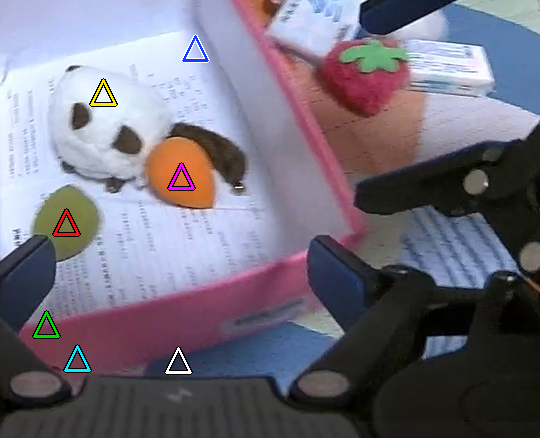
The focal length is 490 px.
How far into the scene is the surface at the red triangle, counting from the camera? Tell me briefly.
Around 29.3 centimeters.
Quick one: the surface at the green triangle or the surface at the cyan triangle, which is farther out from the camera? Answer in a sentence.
The surface at the cyan triangle is the farther one.
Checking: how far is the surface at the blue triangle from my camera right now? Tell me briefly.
40.7 centimeters, roughly.
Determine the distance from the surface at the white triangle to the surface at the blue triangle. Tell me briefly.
approx 26.6 centimeters
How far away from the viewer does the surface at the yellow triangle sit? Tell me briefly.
Roughly 29.1 centimeters.
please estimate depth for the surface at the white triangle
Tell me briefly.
Close to 28.5 centimeters.
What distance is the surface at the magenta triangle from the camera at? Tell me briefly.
About 31.1 centimeters from the camera.
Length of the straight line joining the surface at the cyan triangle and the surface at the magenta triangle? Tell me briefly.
13.5 centimeters
